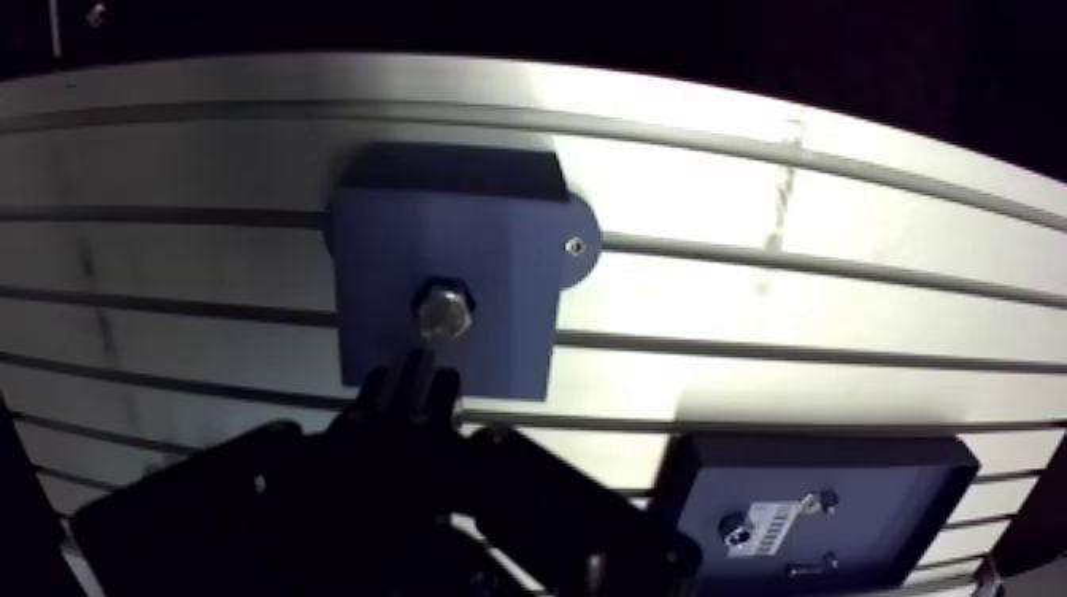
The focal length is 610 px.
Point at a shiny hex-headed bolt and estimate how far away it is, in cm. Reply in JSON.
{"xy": [442, 299], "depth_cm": 18.9}
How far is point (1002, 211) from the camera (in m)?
0.26
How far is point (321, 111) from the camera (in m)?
0.24
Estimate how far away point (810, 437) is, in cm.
31.8
